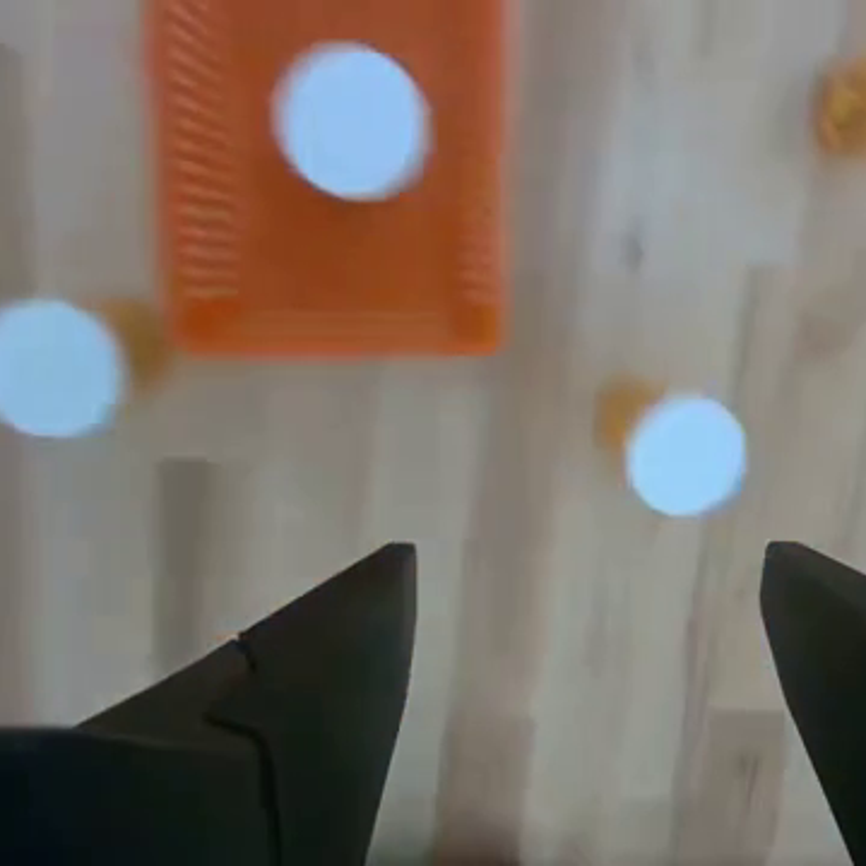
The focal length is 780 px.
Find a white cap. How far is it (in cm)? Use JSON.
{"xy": [352, 109], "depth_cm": 23.9}
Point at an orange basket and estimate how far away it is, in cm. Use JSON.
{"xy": [304, 273], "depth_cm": 31.3}
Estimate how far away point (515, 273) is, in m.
0.326
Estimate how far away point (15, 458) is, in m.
0.315
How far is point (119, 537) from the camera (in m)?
0.328
